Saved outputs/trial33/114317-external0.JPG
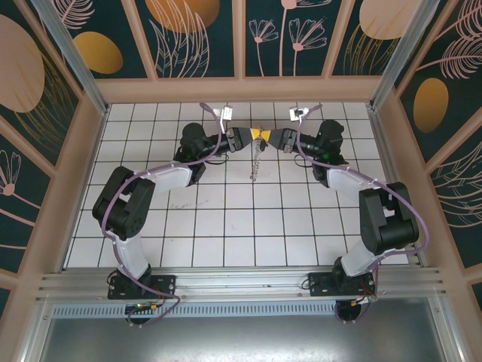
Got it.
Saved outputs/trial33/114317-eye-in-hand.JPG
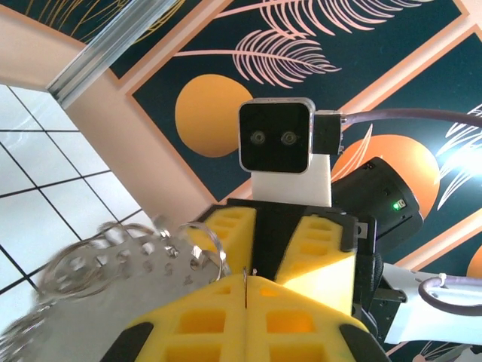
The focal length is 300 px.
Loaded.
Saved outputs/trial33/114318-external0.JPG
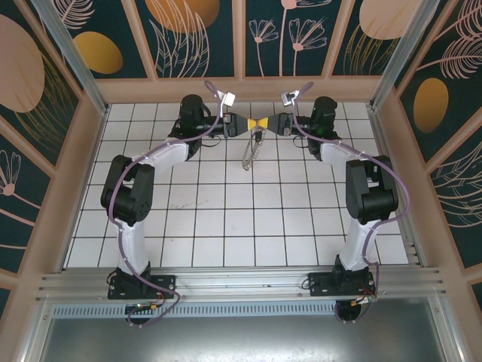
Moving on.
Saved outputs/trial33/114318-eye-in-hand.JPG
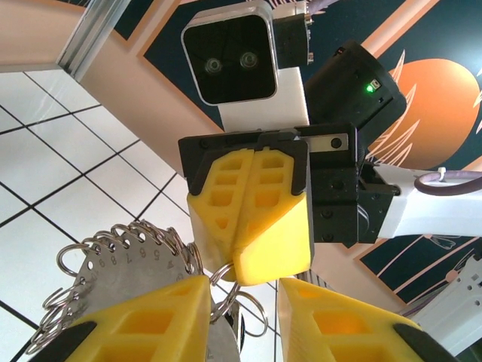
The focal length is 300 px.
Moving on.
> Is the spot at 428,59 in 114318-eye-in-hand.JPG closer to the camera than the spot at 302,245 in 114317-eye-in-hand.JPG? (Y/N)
N.
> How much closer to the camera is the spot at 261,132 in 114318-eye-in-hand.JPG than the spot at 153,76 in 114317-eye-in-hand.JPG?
49cm.
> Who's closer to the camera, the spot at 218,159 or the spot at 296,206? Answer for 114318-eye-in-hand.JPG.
The spot at 296,206.
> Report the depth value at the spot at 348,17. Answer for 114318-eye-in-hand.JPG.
Approximately 55cm.
